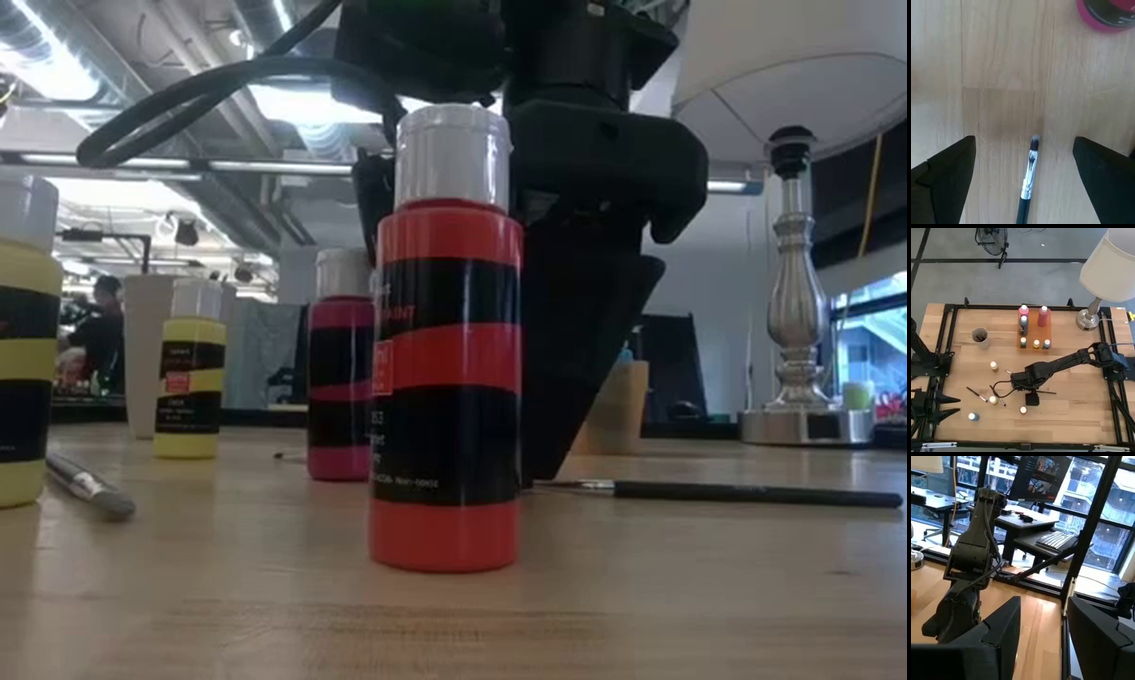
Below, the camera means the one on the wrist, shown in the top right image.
### Find the gripper-frame vertical offset from the pointing axis to the thin brush at column 1027, row 180. [inches]
Down: 0.9 inches.

### Give me the depth of the thin brush at column 1027, row 180. [inches]
4.6 inches.

